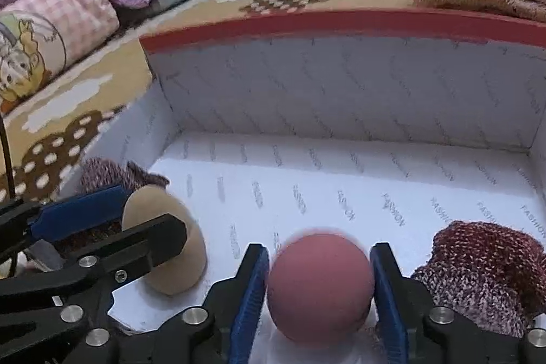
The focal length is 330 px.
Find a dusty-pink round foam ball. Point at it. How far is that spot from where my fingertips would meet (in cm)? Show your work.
Where the fingertips would meet: pixel (324, 259), depth ≈ 12.9 cm
Dusty-pink round foam ball: pixel (319, 286), depth ≈ 9.3 cm
Ahead = object depth - fingertip depth = 9.3 - 12.9 = -3.6 cm
Right of the fingertips ≈ -0.2 cm
Down from the fingertips ≈ -0.2 cm
Total distance = sqrt(ahead^2 + right^2 + down^2) = sqrt((-3.6)^2 + (-0.2)^2 + (-0.2)^2) = 3.6 cm
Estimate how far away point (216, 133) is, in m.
0.257
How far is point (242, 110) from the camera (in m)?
0.236
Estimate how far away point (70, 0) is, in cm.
55.2
